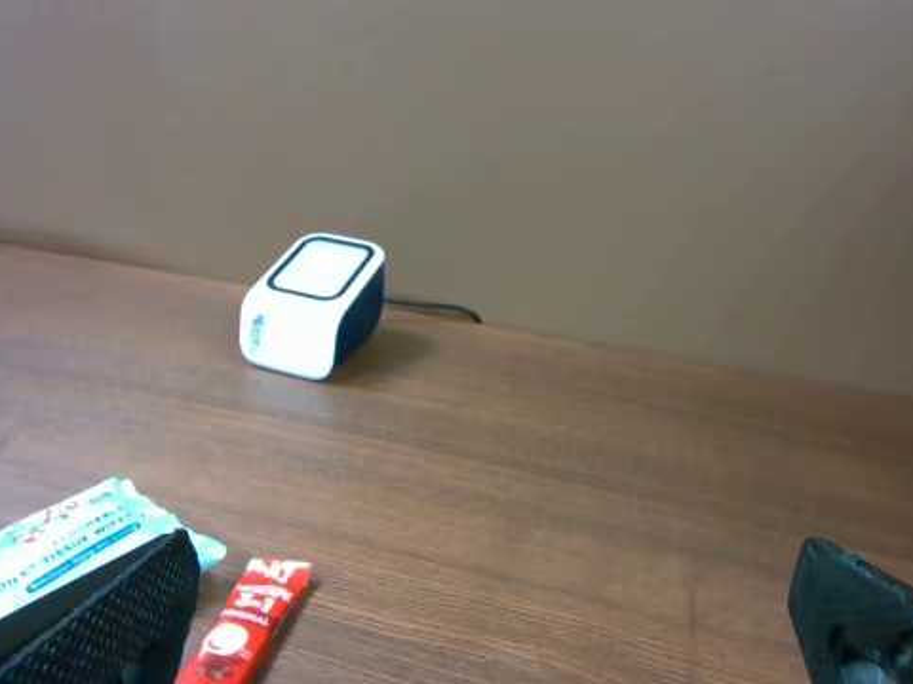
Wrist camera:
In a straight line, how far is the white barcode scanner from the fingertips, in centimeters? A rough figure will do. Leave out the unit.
43
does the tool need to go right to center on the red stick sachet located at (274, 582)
Nope.
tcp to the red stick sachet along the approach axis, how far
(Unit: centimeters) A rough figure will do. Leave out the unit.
15
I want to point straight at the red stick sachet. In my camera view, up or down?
down
